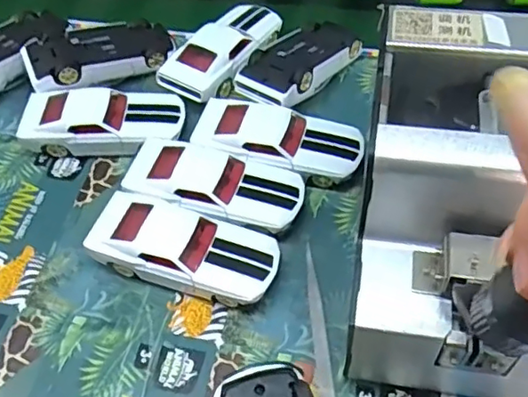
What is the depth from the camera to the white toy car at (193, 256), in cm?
39.7
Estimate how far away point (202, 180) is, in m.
0.409
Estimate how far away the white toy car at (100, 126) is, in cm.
47.1
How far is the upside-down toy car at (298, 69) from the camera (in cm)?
49.1
